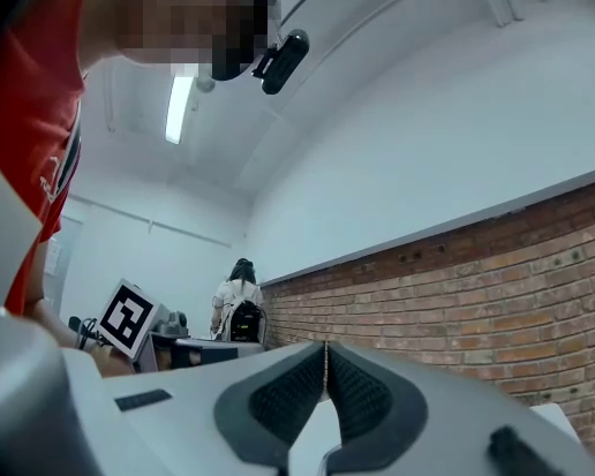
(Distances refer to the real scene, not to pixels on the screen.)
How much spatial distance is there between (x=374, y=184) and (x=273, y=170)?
2130 mm

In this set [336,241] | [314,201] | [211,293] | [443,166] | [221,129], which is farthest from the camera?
[211,293]

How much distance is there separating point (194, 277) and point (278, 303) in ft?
4.958

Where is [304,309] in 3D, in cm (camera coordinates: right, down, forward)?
(5.1, 57.2, 132.6)

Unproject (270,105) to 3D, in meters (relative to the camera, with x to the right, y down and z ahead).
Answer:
(-0.360, -1.571, 1.856)

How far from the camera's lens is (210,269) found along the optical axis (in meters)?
2.580

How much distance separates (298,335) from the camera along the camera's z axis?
129.1 centimetres

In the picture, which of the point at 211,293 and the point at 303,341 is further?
the point at 211,293

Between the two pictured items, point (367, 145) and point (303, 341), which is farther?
point (303, 341)

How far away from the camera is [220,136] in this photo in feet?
7.564

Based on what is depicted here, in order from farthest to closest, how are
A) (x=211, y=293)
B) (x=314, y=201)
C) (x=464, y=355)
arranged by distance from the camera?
(x=211, y=293) > (x=314, y=201) > (x=464, y=355)

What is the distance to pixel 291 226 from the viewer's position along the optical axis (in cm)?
166.2

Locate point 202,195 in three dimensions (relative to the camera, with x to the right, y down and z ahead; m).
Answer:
(-1.639, -0.746, 2.883)

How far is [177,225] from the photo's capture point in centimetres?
251.2

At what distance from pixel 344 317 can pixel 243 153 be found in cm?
260.7

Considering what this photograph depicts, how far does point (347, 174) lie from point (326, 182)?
231 millimetres

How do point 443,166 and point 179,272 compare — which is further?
point 179,272

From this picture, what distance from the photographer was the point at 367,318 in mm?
835

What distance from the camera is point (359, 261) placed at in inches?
40.36

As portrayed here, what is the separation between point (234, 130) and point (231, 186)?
3.746 ft

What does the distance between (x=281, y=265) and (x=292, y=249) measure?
0.631ft

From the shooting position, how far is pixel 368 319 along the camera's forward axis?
32.49 inches

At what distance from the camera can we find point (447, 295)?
53.6 cm
